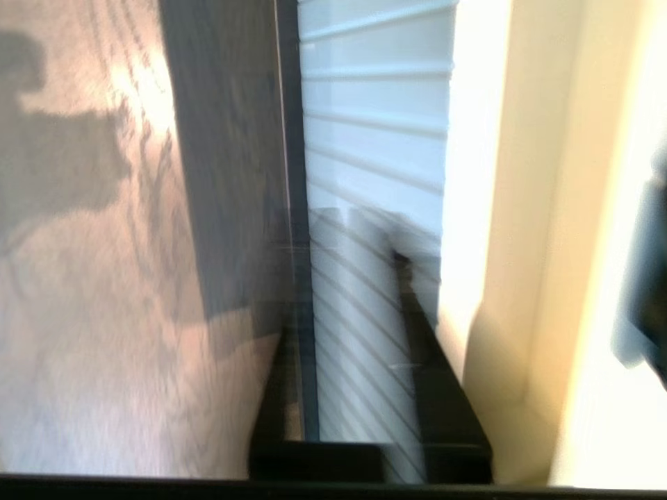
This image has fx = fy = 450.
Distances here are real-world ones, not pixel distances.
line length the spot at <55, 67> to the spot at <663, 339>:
0.55 m
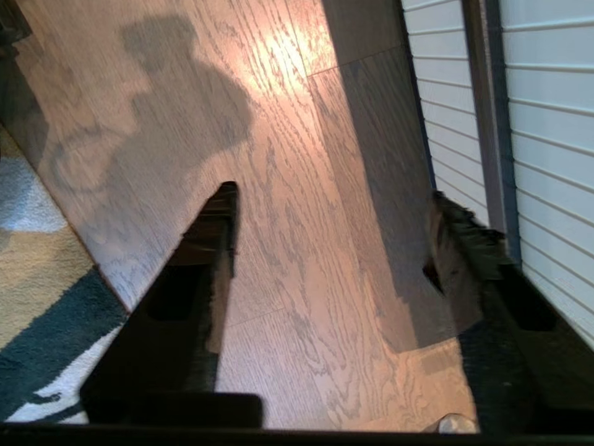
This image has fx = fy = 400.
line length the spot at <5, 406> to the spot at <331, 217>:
0.57 m
